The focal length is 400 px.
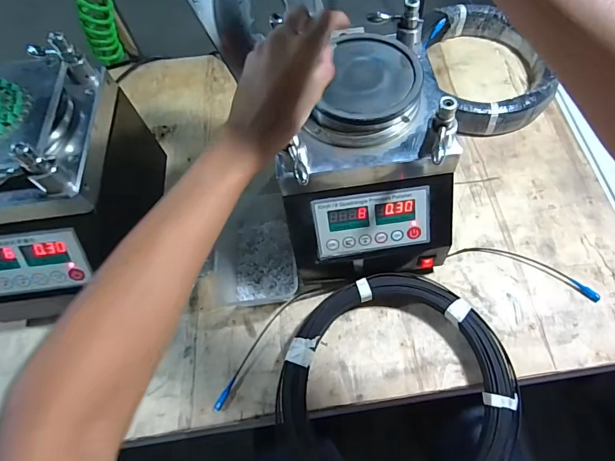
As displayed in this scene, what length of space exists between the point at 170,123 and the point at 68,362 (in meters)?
0.649

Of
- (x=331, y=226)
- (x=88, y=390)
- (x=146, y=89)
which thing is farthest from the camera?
(x=146, y=89)

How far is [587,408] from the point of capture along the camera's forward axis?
1148 mm

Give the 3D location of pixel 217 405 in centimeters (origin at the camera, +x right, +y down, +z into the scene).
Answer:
(-12.1, 24.1, 58.9)

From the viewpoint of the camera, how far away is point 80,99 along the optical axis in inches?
21.92

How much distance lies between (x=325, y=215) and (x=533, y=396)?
1.166 metres

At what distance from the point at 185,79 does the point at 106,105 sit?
34.2 centimetres

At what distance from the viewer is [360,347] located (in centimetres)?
60.0

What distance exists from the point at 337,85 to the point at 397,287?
29.8 cm

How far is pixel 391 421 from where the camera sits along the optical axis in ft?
3.708

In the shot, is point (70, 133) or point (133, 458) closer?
point (70, 133)

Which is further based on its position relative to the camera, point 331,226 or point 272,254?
point 272,254

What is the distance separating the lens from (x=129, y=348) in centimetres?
30.0

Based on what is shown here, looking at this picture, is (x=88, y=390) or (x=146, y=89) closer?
(x=88, y=390)

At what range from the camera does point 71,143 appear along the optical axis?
541 mm

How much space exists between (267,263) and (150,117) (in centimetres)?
41.8

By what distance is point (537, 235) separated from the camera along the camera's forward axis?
63.3 cm

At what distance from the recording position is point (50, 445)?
9.86 inches

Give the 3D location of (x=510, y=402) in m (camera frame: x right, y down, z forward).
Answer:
(0.265, 0.222, 0.505)

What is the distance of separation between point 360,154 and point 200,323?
372mm

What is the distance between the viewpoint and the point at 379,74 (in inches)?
19.14

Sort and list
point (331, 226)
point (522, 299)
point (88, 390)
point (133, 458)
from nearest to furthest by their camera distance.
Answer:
1. point (88, 390)
2. point (331, 226)
3. point (522, 299)
4. point (133, 458)

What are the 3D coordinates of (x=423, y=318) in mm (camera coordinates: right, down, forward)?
(180, 134, 605)
